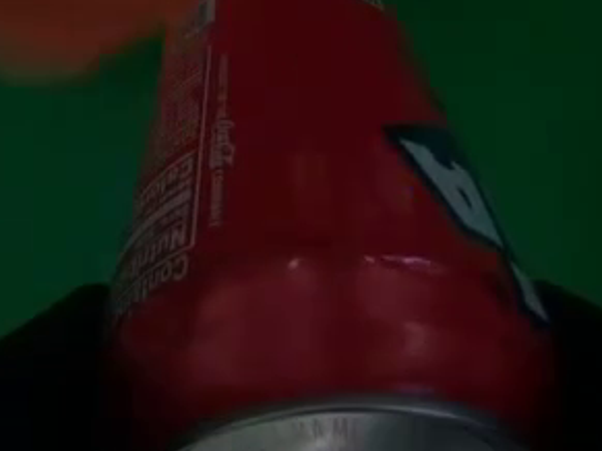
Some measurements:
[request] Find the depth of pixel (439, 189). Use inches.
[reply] 3.6 in
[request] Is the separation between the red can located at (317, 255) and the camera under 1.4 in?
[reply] Nope
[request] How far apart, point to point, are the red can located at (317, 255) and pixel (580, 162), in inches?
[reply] 11.3 in
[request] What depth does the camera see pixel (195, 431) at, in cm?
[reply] 7.4 cm
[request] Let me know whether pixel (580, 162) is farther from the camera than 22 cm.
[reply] Yep
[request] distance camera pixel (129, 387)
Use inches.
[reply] 3.2 in
